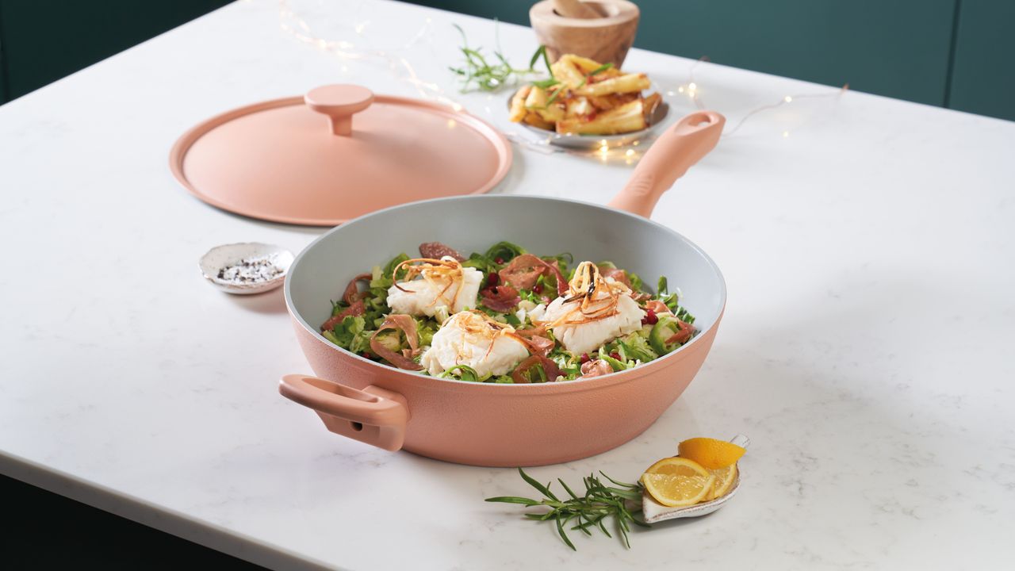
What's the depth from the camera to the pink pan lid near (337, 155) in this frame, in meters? The pink pan lid near (337, 155) lies at roughly 1.235 meters from the camera.
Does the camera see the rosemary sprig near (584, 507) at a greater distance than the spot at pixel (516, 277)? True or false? False.
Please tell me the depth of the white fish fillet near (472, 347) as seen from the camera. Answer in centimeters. From the lens, the white fish fillet near (472, 347) is about 89.8 centimeters away.
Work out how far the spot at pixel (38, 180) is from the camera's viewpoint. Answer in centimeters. The camera sees the spot at pixel (38, 180) at a depth of 127.0 centimeters.
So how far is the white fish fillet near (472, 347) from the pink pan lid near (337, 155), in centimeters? A string stretched from the white fish fillet near (472, 347) to the pink pan lid near (337, 155) would measure 38.9 centimeters.
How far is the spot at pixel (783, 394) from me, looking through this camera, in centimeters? The range from the camera to the spot at pixel (783, 394) is 99.3 centimeters.
